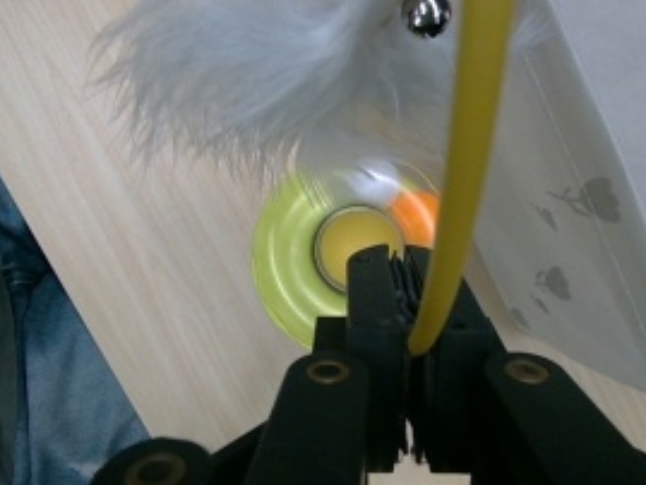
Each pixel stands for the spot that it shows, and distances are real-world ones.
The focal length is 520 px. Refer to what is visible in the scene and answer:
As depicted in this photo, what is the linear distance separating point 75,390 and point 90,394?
0.011 m

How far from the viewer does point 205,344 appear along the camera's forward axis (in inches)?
14.81

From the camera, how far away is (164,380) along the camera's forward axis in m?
0.377

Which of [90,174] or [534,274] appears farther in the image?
[90,174]

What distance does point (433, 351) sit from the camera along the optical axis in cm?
8.1

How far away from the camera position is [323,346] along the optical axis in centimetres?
9.1

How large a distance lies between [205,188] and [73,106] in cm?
10.5

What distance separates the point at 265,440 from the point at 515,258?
275 millimetres

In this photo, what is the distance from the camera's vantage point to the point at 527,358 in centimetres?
7.4

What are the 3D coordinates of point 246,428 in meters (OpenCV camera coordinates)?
(-0.056, 0.136, 0.380)

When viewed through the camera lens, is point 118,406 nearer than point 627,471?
No

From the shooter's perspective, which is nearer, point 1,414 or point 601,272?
point 601,272

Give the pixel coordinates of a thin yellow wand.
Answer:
(464, 150)

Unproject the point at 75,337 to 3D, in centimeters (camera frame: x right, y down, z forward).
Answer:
(-18.9, 7.3, 40.7)

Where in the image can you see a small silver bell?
(431, 13)

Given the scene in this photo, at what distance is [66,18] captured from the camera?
1.200ft

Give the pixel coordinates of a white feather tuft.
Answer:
(253, 70)

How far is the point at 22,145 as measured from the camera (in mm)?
369

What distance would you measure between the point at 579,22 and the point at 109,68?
331 mm

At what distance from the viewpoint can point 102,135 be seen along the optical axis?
14.53 inches
